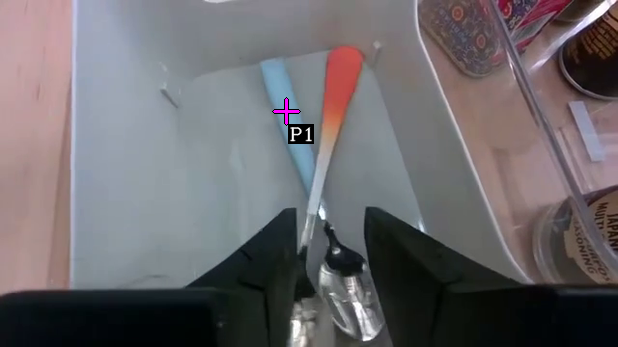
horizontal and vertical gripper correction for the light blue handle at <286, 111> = Left 2.3 cm, up 2.5 cm.
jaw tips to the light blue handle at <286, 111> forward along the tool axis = 8.8 cm.
